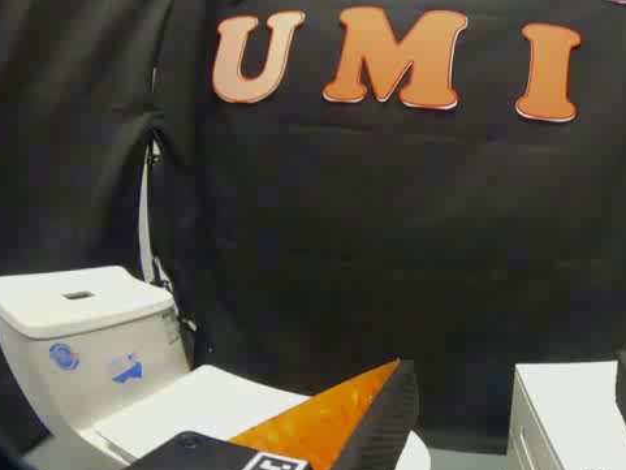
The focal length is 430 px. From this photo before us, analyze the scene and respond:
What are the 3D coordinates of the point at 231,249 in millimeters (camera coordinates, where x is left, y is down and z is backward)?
(283, 58, -1433)

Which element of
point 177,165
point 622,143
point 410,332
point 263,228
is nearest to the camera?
point 622,143

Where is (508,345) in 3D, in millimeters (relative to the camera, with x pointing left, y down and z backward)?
(-521, 374, -1084)

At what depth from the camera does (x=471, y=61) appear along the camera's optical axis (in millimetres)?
1031

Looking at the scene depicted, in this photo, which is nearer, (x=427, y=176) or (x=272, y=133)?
(x=427, y=176)

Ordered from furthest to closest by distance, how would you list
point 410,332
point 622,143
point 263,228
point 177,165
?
point 177,165 > point 263,228 > point 410,332 > point 622,143

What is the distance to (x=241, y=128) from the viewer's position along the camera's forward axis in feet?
4.34

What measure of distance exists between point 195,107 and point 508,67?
1070 mm

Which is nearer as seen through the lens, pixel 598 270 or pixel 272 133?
pixel 598 270

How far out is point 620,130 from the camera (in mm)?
893

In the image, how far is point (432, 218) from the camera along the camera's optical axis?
111.4cm

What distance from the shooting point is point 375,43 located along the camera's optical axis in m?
1.13

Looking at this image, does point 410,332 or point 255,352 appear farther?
point 255,352

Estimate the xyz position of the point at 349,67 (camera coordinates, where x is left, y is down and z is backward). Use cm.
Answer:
(-7.2, -54.8, -116.3)

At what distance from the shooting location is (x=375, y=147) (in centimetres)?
115.5

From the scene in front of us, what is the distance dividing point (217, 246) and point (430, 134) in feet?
2.71

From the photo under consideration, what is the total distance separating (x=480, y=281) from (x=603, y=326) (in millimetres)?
395

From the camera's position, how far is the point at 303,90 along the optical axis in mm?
1229

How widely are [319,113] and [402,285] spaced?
609mm

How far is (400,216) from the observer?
3.769ft

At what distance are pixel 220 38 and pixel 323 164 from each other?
2.217ft

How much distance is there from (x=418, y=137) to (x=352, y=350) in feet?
2.46

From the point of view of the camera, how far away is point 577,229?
97.2 centimetres
